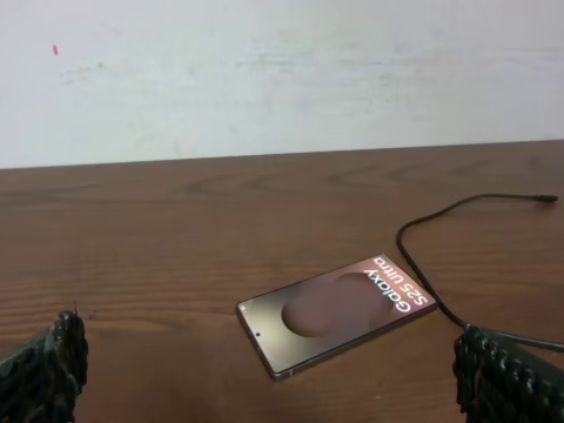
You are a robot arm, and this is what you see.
The sideways correction needed to align the end effector with the phone is 4.2 cm right.
